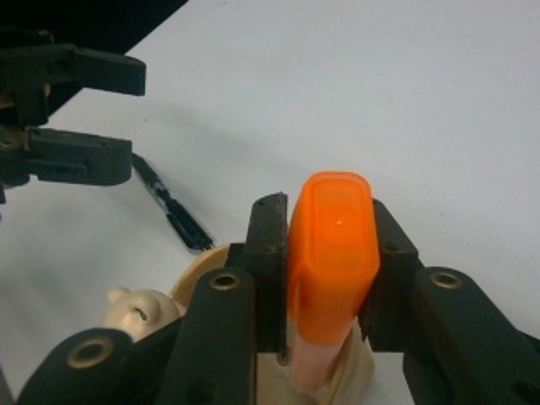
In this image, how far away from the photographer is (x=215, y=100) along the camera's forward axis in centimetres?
34.6

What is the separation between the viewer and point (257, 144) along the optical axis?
0.293 meters

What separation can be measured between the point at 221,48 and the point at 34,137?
273mm

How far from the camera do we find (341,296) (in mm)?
73

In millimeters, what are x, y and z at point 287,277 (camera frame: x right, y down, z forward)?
(4, 16, 79)

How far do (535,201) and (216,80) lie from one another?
287 millimetres

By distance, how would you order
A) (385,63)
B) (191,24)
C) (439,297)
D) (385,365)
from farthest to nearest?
1. (191,24)
2. (385,63)
3. (385,365)
4. (439,297)

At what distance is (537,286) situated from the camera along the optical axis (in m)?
0.172

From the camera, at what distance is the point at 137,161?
32.2cm

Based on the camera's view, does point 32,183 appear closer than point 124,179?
No

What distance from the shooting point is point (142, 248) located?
27.3cm

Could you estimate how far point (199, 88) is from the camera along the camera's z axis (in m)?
0.366

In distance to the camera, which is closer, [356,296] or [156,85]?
[356,296]

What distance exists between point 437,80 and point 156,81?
0.284m

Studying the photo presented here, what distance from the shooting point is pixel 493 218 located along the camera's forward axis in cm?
19.7

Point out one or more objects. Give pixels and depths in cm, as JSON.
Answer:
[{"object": "tan round cup", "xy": [201, 260], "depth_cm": 14.5}]

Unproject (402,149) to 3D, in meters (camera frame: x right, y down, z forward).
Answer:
(0.089, -0.036, 0.243)

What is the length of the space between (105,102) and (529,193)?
406mm
